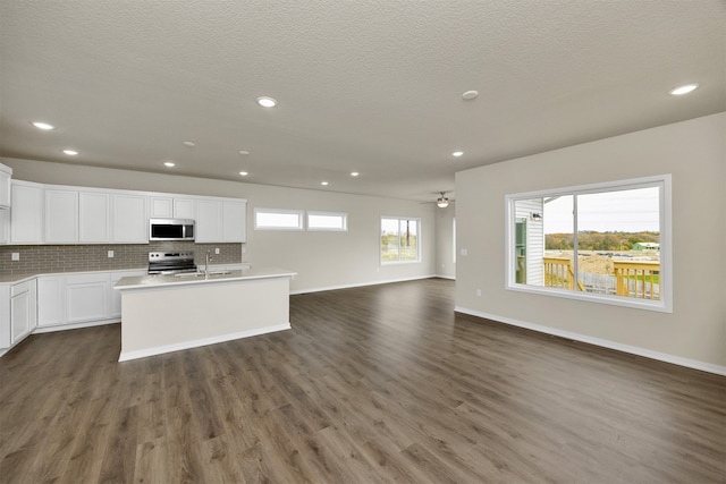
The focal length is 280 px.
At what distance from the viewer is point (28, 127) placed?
326cm

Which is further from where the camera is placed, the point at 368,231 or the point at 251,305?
the point at 368,231

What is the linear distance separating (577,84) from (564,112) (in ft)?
1.96

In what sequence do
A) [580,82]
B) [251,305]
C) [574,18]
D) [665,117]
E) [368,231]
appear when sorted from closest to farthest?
[574,18], [580,82], [665,117], [251,305], [368,231]

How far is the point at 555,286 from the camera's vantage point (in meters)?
4.36

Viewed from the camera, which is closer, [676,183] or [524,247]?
[676,183]

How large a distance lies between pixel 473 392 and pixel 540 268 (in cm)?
285

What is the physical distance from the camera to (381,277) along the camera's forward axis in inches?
351

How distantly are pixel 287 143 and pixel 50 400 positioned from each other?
347 centimetres

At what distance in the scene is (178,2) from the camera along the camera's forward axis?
154 cm

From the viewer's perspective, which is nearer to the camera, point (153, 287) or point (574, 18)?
point (574, 18)

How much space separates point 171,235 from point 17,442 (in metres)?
3.74

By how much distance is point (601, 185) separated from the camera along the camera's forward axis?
372 centimetres

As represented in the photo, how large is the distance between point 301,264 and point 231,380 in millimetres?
4542

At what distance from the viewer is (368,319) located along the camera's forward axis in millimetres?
4977

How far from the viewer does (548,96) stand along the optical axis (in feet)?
8.40

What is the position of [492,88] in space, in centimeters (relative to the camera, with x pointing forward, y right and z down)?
(242, 110, -130)

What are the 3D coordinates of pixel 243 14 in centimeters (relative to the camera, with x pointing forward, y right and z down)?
(162, -68, -130)

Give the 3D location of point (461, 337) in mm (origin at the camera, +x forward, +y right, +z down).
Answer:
(4074, 1404, 1363)

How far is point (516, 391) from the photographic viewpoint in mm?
2641

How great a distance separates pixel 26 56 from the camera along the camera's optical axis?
1.99m

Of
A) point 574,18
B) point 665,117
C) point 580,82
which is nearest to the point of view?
point 574,18

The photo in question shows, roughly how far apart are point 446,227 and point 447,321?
5462 mm
